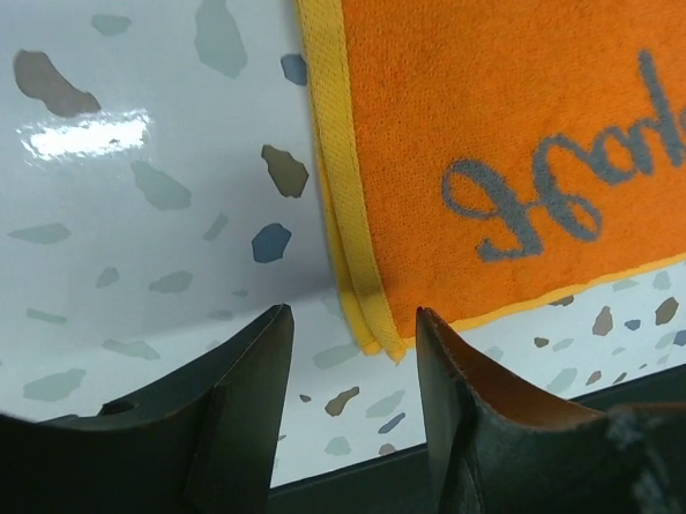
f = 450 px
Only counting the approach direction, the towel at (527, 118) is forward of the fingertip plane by 48 mm.
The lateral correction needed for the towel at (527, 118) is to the right.
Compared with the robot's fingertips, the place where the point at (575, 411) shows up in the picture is lower.
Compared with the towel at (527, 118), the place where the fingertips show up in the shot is lower.
